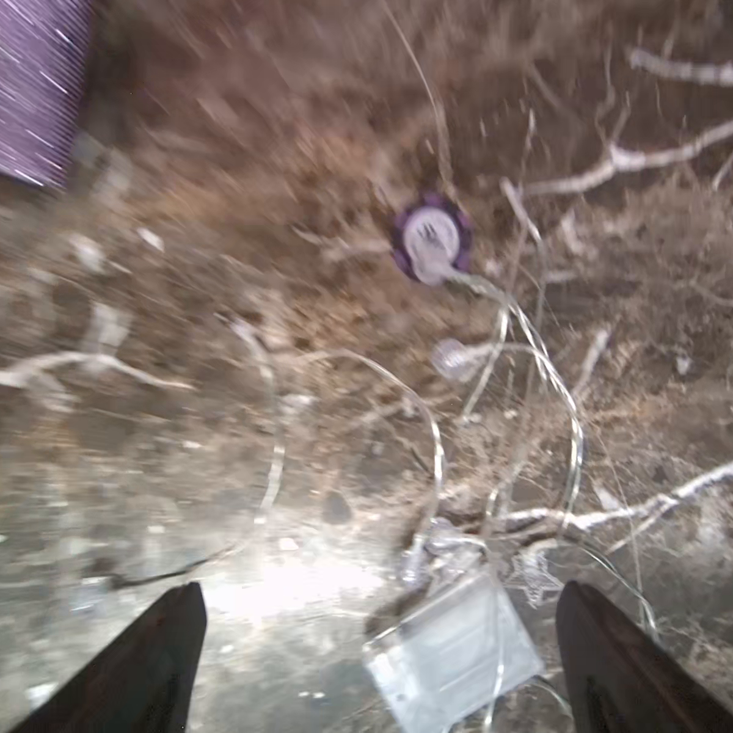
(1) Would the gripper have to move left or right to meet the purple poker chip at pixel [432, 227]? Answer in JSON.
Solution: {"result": "right"}
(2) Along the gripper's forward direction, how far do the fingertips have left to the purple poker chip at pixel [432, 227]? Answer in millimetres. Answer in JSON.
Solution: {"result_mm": 153}
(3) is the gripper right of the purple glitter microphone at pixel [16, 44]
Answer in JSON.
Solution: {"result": true}
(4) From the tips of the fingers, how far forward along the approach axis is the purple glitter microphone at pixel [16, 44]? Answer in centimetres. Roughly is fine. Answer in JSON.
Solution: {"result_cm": 14}
